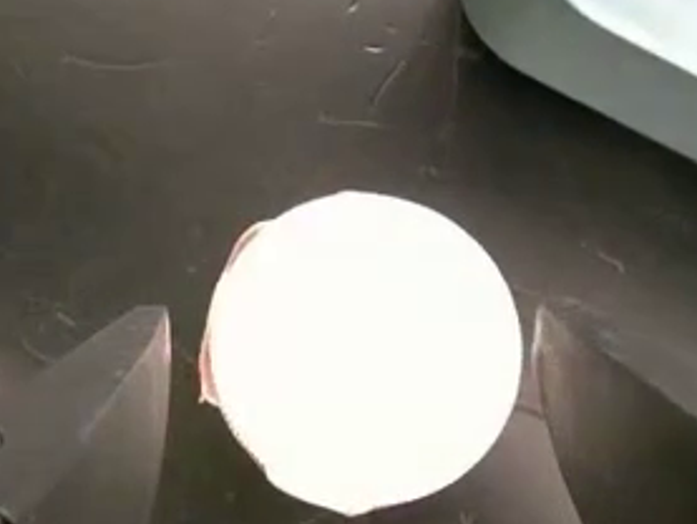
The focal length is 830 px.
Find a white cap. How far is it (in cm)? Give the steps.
Pixel: (361, 348)
Opposite edges: (266, 223), (461, 473)
Size in pixels = √((461 - 266)² + (473 - 223)²) = 317 px
Actual size ≈ 4.5 cm
Depth = focal length × actual size / size in pixels = 830 × 4.5 / 317 = 11.8 cm
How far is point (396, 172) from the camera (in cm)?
19.6
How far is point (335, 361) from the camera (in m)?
0.118
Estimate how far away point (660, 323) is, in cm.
18.4
